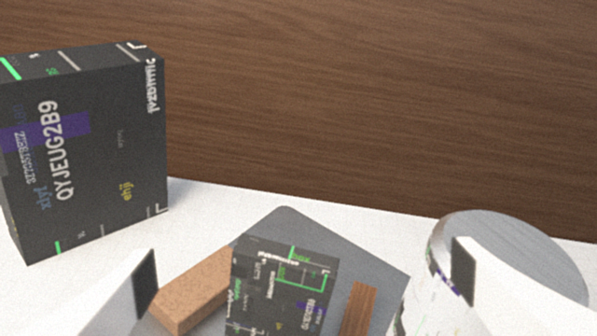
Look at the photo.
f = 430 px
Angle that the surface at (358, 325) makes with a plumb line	90°
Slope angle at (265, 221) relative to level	2°
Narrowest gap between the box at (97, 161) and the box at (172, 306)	6.9 cm
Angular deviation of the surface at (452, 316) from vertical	0°
